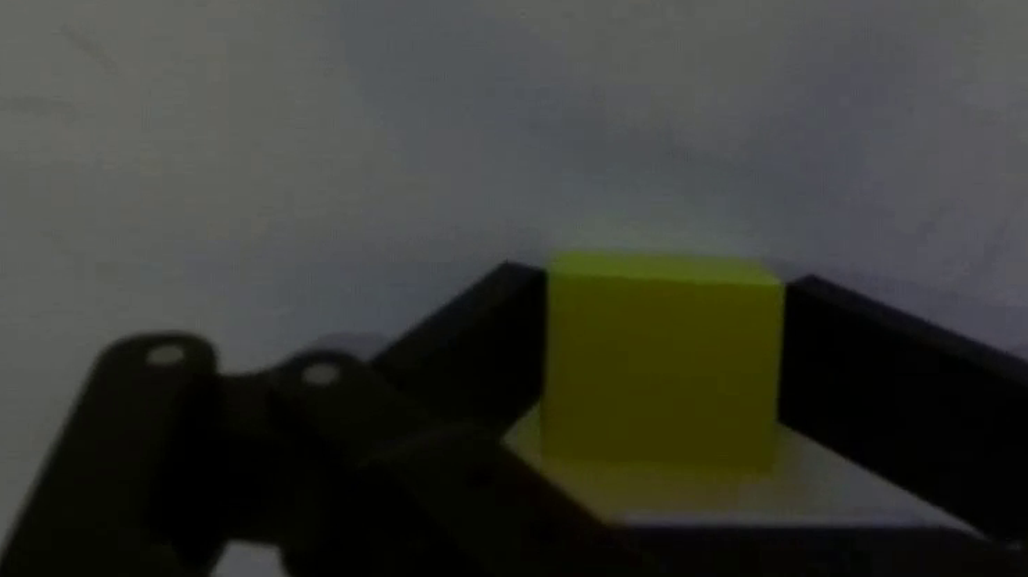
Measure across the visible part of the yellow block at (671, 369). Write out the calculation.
Real size ≈ 3.3 cm
Opposite edges: (545, 363), (780, 375)
Size in the image = √((780 - 545)² + (375 - 363)²) = 235 px
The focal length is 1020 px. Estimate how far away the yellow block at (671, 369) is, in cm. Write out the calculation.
Distance from the camera = focal length · real size / size in the image = 1020 · 3.3 / 235 = 14.3 cm
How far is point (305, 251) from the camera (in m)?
0.158
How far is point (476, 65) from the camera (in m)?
0.155
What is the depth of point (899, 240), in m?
0.152
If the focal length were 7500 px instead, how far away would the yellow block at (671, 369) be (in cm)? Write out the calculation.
Distance from the camera = focal length · real size / size in the image = 7500 · 3.3 / 235 = 105.3 cm
